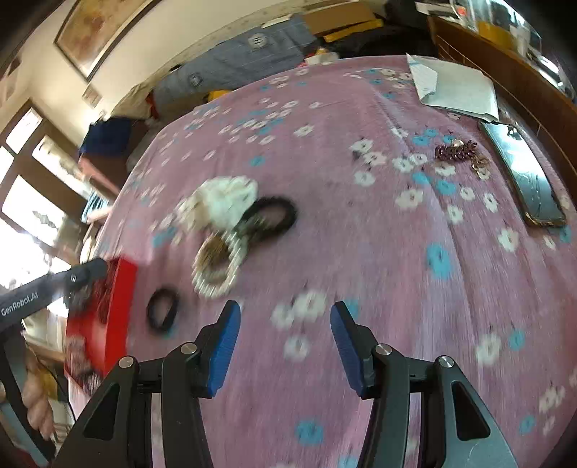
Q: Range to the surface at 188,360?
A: That's 66 millimeters.
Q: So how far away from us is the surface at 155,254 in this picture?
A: 274 millimeters, roughly.
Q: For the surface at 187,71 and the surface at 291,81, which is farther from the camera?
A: I think the surface at 187,71.
